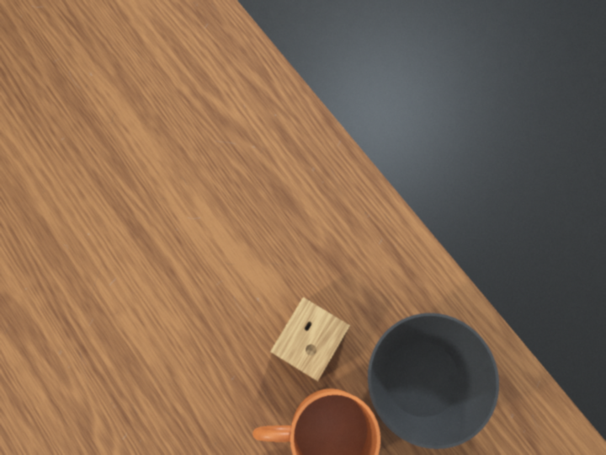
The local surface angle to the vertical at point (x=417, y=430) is 26 deg.
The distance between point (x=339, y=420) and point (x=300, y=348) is 8.8 cm.
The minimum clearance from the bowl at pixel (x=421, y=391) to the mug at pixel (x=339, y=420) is 0.5 cm.
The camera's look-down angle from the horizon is 76 deg.
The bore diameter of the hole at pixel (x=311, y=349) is 1.1 cm.
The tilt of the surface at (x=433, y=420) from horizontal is 57 deg.
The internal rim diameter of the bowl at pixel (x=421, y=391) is 12.1 cm.
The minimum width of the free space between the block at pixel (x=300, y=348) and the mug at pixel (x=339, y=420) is 1.0 cm.
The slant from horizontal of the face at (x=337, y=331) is 0 deg.
